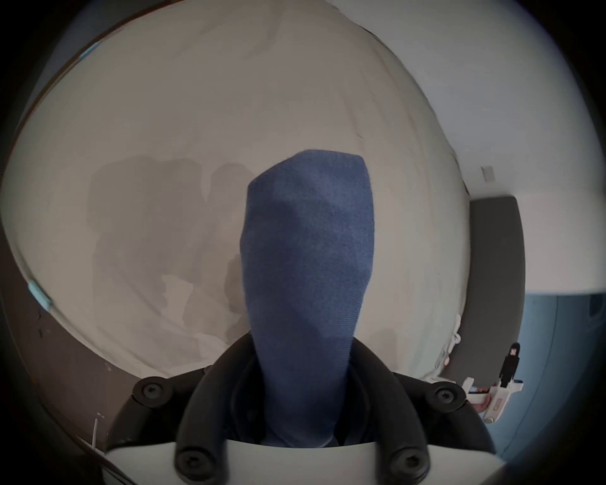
Tell me the distance from the viewpoint to pixel (213,333). Roughly is fine.
171 mm

What's the camera's distance to pixel (419,139)? Roughly is fine.
487 mm

Camera-to-pixel (199,206) range? Roughly is fine.
168 mm

Depth-wise, which is further back, pixel (290,113) or pixel (241,103)?
Pixel (290,113)

How far off is pixel (248,122) from whoever took this picture? Roughly is fine.
193 mm

Distance between pixel (199,206) and pixel (241,103) please
Roughly is fine.
153 mm

Pixel (386,349) — depth? Roughly is fine.
340 mm

Quick check: how far is pixel (419,139) from pixel (290,113)? Roughly is fine.
538 mm

